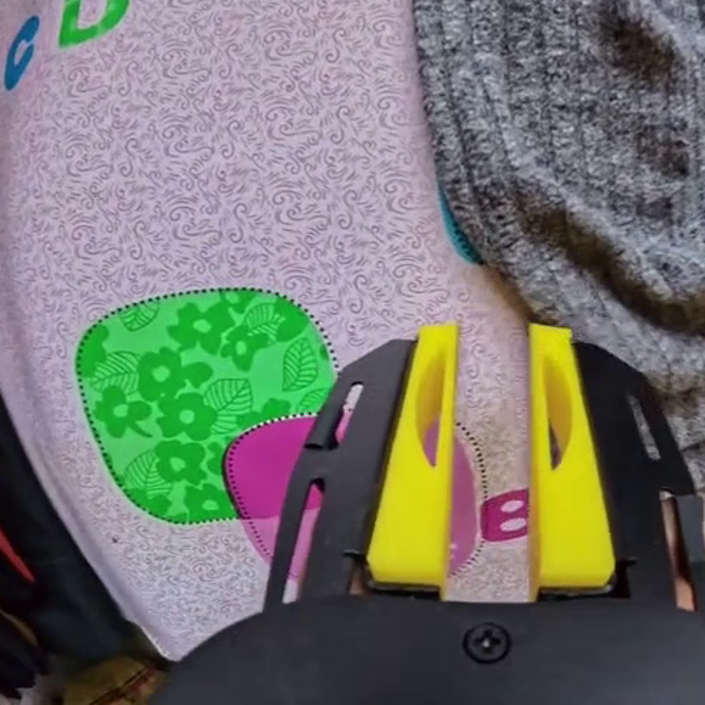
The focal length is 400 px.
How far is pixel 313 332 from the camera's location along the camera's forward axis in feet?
0.769

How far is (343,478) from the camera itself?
0.082 metres

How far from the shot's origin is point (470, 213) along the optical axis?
0.200 metres

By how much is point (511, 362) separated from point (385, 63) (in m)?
0.189

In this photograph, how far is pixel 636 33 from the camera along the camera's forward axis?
0.471ft

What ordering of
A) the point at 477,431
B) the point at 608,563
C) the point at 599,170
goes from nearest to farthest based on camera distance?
the point at 608,563
the point at 599,170
the point at 477,431

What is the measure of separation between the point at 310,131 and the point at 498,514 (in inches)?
10.84

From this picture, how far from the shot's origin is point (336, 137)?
202 mm

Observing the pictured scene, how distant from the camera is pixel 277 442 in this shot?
255mm

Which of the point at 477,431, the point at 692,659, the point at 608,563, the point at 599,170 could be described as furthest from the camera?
the point at 477,431

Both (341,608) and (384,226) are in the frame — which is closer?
(341,608)

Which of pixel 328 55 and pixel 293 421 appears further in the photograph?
pixel 293 421

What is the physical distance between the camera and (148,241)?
0.220m

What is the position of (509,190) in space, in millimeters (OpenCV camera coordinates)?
(77, -85, 186)

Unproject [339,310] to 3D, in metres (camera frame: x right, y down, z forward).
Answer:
(-0.008, -0.023, 0.230)

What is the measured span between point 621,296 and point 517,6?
0.183 metres

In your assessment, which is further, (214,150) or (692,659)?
(214,150)

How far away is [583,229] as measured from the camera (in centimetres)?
18.1

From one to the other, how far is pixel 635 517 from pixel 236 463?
24.1 centimetres

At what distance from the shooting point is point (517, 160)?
179 millimetres

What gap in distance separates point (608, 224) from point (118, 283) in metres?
0.281

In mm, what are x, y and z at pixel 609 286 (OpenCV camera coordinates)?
(148, -39, 200)

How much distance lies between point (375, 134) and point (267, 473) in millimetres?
213
